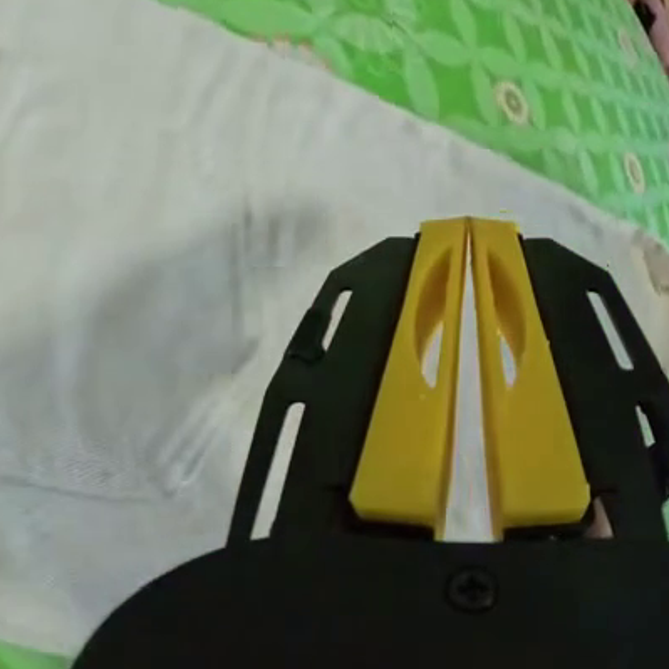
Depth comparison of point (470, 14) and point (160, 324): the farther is point (470, 14).
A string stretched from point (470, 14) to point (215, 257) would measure 360 mm.
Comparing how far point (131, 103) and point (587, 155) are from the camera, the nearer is point (131, 103).
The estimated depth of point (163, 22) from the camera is 215 mm.
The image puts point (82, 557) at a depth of 189 mm.
